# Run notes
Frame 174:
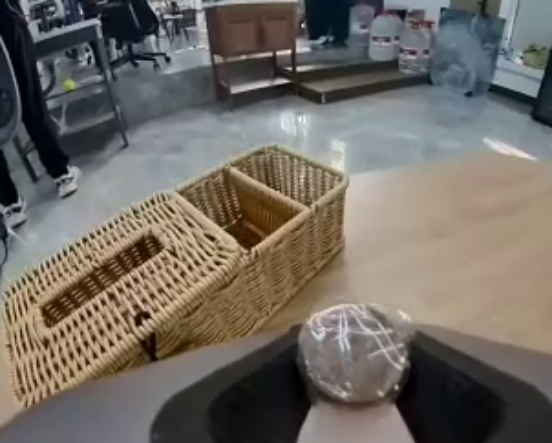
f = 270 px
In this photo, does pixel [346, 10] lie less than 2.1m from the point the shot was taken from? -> no
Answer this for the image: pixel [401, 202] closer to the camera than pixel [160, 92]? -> yes
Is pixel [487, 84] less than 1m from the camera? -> no
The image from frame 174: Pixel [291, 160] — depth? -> about 0.33m
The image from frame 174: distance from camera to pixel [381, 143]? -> about 1.50m
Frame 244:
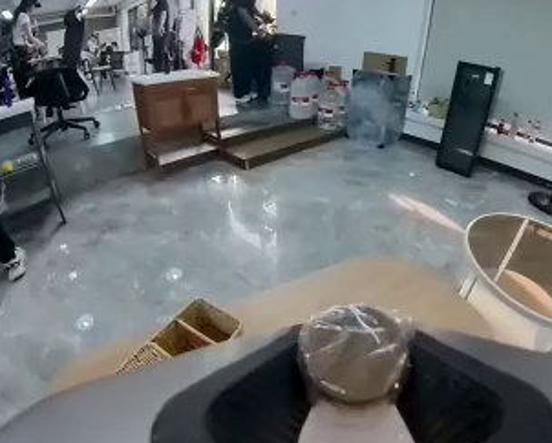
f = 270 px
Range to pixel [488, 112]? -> about 1.85m
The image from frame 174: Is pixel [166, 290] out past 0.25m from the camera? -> no
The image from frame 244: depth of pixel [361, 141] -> about 3.04m
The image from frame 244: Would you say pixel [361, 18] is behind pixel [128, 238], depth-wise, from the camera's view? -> yes
